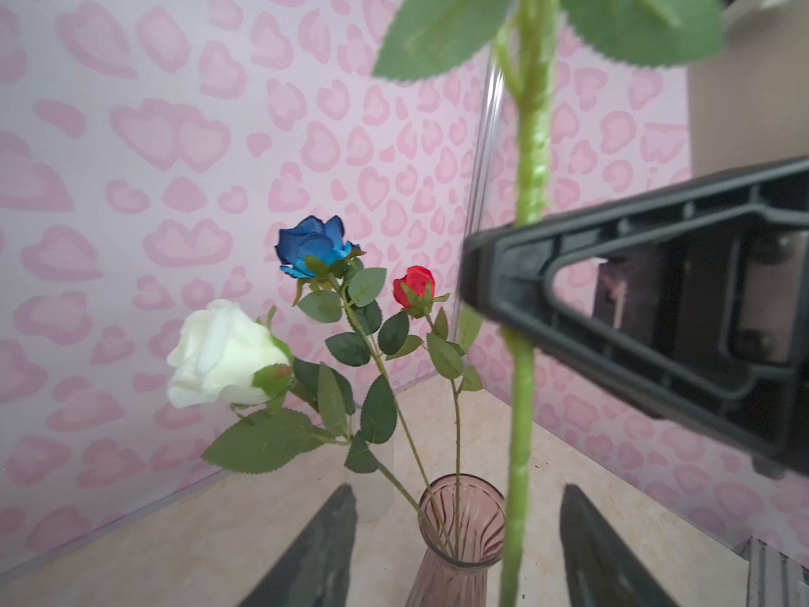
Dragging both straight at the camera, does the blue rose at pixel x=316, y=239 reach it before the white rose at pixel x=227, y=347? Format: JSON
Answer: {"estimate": "no"}
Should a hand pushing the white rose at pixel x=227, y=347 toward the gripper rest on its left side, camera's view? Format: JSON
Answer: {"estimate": "yes"}
